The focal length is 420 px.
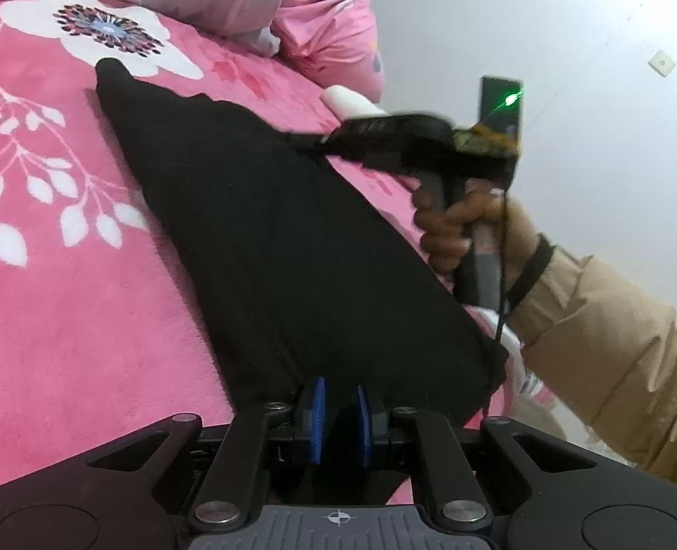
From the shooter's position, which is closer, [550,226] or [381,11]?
[550,226]

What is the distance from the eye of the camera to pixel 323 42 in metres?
0.728

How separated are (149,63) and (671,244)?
4.806 feet

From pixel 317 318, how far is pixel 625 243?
1.370 m

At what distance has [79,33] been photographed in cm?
28.4

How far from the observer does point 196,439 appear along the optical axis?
0.087 m

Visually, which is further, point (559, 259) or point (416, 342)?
point (559, 259)

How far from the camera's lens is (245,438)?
0.276ft

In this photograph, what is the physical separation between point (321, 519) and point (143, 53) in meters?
0.431

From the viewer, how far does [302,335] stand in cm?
17.1

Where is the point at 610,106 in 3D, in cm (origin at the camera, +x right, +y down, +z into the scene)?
(94.5, -60.1, 114.4)

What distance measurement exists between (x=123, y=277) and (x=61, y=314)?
0.032 m

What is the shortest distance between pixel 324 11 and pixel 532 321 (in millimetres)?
698

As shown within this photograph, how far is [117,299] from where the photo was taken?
0.434ft

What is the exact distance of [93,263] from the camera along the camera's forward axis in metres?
0.135

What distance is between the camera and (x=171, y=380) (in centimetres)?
12.4

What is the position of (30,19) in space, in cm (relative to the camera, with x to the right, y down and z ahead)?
(-27.6, -23.5, 24.5)

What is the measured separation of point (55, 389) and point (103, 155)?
135 millimetres

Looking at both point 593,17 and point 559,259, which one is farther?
point 593,17

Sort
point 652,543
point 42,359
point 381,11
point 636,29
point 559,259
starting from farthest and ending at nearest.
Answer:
point 381,11 > point 636,29 > point 559,259 > point 42,359 > point 652,543

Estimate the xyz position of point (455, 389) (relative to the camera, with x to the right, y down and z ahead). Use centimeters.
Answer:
(6.5, 6.3, 21.9)

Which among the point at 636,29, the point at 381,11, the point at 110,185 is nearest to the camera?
the point at 110,185

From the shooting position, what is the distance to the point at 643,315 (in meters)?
0.269
